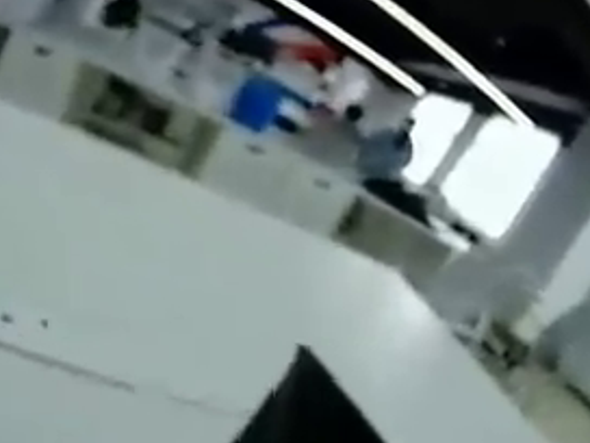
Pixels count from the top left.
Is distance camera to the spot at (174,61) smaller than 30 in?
no

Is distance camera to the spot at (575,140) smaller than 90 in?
no

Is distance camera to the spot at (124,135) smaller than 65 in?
no

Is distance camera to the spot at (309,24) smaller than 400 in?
yes

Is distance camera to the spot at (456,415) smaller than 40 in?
yes

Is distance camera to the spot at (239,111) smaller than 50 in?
no

